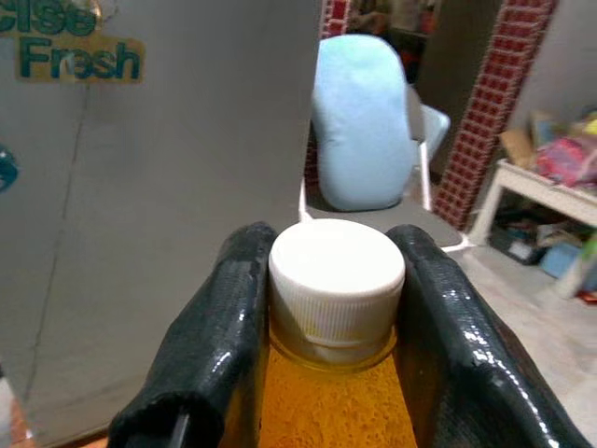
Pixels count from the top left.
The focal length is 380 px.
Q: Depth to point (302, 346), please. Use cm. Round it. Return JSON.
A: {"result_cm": 7}
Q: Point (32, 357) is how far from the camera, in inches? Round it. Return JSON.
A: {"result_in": 21}
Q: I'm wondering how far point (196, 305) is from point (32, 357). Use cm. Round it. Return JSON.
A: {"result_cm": 62}
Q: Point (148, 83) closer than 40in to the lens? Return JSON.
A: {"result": true}
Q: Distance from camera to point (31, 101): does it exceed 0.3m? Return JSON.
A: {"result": true}
